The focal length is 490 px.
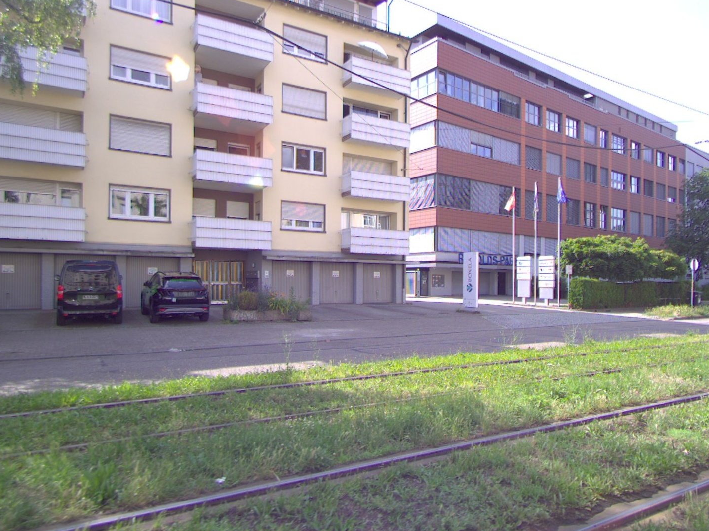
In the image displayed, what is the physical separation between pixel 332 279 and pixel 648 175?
185 feet

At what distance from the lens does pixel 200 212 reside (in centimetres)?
2117

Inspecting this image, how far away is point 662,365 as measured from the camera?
8.25 meters

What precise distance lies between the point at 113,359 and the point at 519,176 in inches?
1737

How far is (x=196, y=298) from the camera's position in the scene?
648 inches

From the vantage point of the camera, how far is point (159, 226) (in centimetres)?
2131

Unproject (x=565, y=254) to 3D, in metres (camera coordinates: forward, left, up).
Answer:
(29.01, -12.44, 0.60)

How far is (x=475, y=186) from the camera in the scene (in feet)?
144

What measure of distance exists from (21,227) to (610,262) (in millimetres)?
28202

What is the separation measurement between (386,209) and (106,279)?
16.4 metres

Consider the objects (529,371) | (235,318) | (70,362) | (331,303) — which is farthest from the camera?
(331,303)

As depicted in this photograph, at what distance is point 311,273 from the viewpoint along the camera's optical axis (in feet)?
82.1

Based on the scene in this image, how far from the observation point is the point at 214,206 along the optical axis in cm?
2387

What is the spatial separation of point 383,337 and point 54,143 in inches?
572

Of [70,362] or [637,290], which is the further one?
[637,290]

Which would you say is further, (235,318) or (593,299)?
(593,299)

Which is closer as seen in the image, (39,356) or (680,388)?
(680,388)

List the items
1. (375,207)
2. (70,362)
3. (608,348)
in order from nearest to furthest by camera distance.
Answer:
(70,362) < (608,348) < (375,207)

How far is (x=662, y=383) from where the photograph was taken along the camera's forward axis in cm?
683

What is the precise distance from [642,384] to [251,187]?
2055cm

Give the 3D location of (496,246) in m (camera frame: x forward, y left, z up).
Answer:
(45.39, -13.13, 1.67)

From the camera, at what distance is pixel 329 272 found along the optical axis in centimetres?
2585

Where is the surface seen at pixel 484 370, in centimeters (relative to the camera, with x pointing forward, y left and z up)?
(792, -210, -163)
